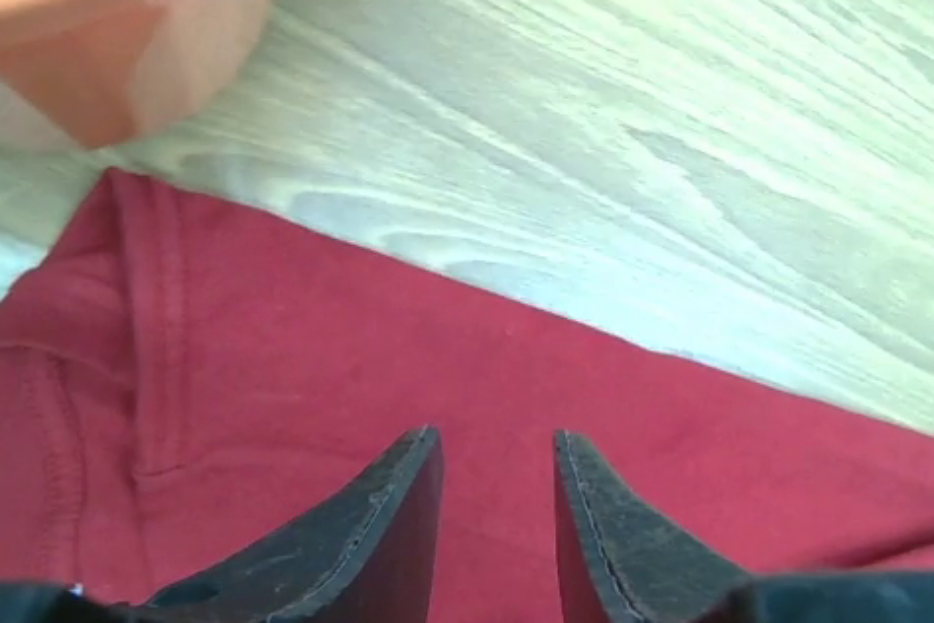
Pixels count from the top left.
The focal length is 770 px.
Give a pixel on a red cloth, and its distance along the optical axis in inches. (383, 371), 10.2 inches
